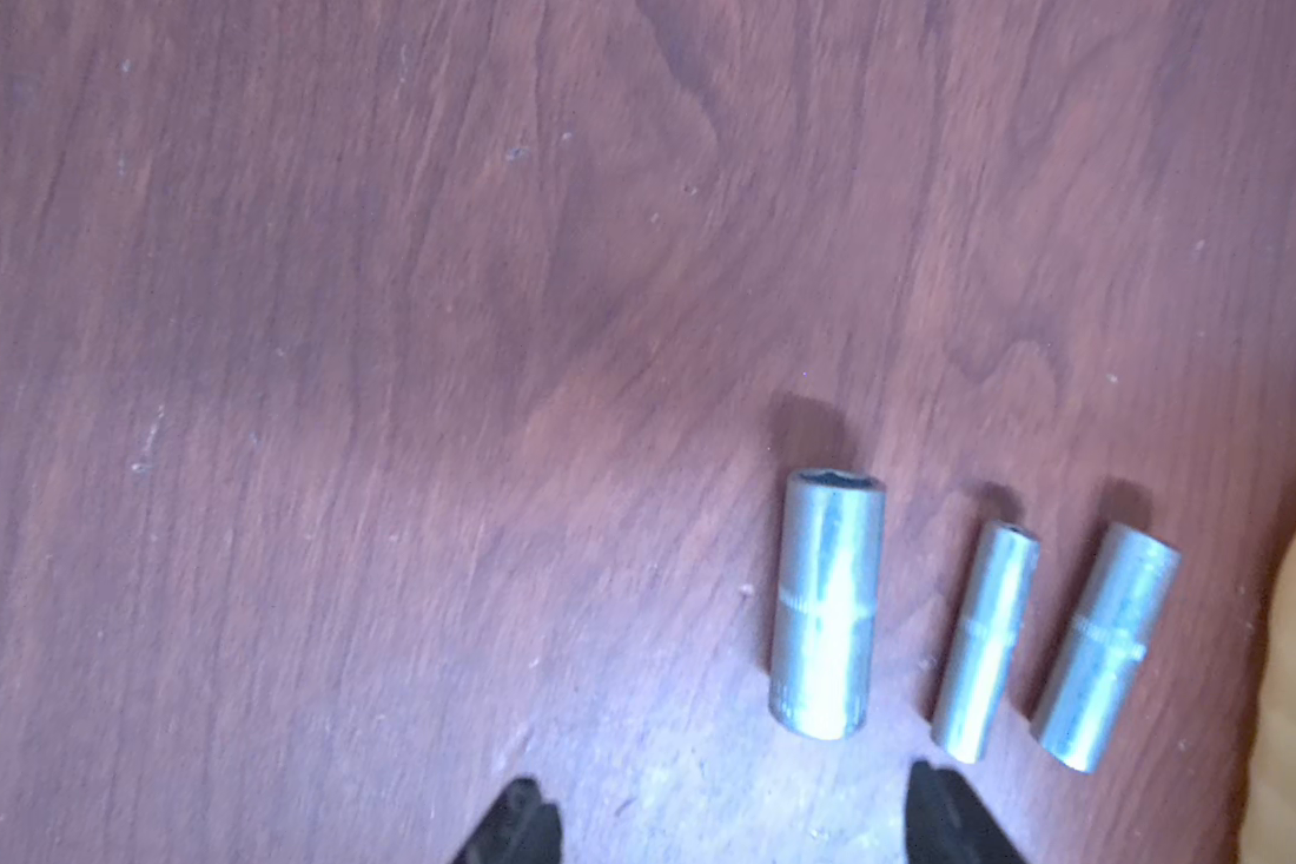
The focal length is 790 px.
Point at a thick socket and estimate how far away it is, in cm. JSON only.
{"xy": [832, 501], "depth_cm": 15.2}
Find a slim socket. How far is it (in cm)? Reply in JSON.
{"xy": [989, 625], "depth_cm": 16.6}
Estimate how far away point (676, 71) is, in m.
0.161
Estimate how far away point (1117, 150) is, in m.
0.174
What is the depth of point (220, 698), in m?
0.157
